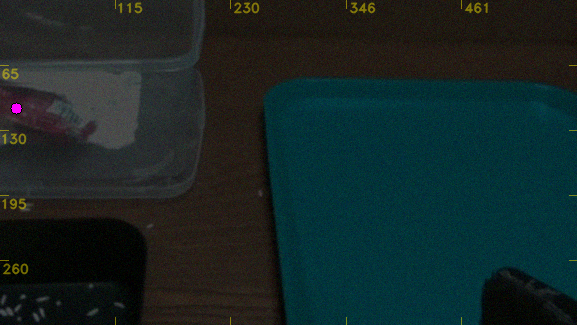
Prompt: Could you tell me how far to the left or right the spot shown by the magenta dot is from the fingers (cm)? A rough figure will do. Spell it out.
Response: Fifteen centimetres to the left

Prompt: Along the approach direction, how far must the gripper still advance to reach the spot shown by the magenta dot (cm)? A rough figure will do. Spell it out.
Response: Twenty-three centimetres

